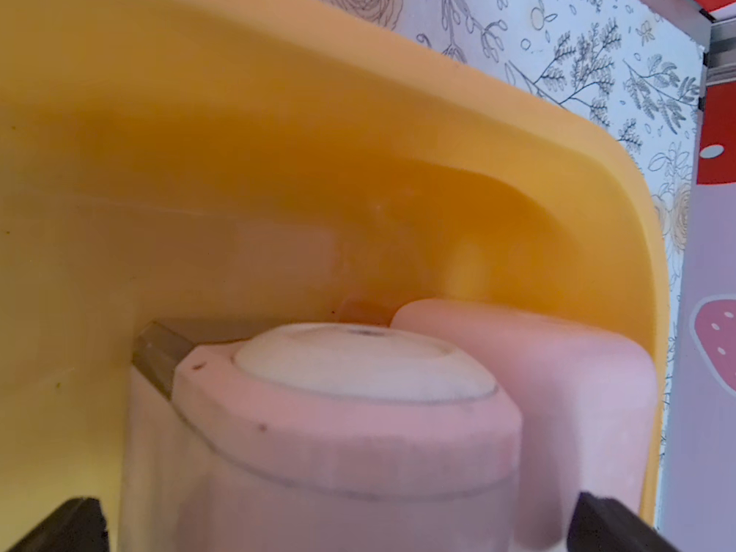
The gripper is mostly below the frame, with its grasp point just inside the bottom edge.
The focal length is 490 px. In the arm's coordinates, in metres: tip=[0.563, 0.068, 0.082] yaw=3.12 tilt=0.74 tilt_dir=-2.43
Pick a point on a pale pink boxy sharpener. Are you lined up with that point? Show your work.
Pale pink boxy sharpener: at (575, 374)
Where the gripper would land if it went straight down: (338, 533)
Gap right in the picture ≈ 0.047 m
Gap up in the picture ≈ 0.027 m
Picture right, in the arm's axes = (cos(yaw), sin(yaw)) = (cos(3.12), sin(3.12)) = (-1.000, 0.022)
Picture up, in the arm's axes = (-sin(yaw), cos(yaw)) = (-0.022, -1.000)
Move = gap right × picture right + gap up × picture up = 0.047 × (-1.000, 0.022) + 0.027 × (-0.022, -1.000) = (-0.048, -0.026) m
New position = tip + move = (0.563, 0.068) + (-0.048, -0.026) = (0.515, 0.042) m
Length of the move = √((-0.048)² + (-0.026)²) = 0.055 m
Lined up (within 0.02 m)? 0.055 ≥ 0.02, so no
